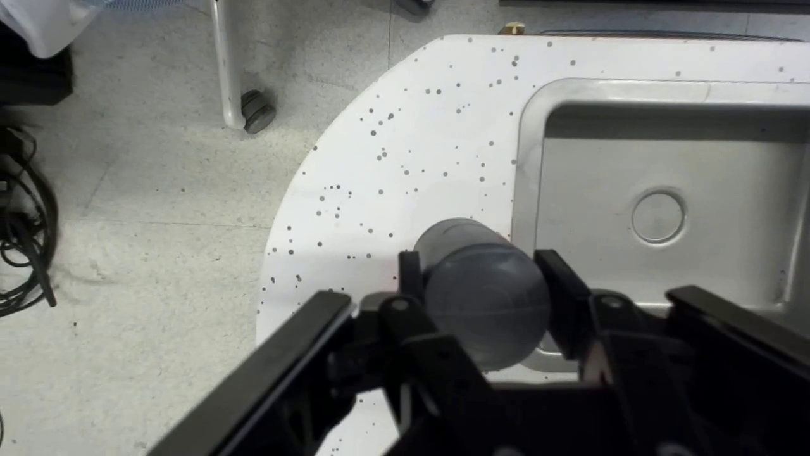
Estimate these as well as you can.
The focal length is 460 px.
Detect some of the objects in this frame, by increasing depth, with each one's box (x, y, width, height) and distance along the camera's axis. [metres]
stainless steel sink: [512, 80, 298, 256], 0.344 m
black caster wheel: [241, 89, 36, 45], 0.774 m
black cable: [0, 128, 58, 189], 0.864 m

